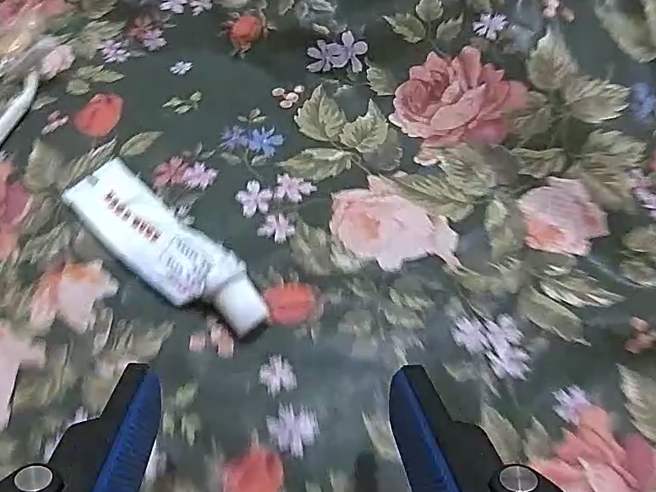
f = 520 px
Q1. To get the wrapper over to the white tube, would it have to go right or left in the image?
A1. Right.

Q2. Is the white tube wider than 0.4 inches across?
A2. Yep.

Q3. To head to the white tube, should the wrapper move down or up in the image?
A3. Down.

